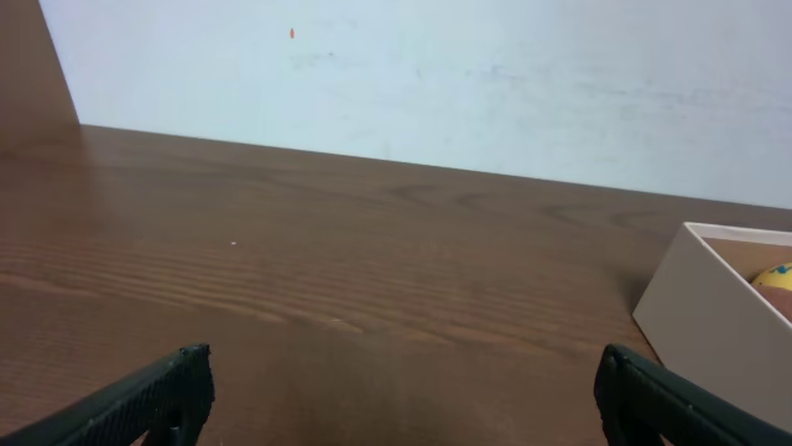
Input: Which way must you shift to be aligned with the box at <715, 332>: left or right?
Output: Right.
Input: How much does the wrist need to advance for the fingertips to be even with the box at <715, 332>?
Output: 5.5 in.
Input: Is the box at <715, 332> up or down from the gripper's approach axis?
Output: Down.
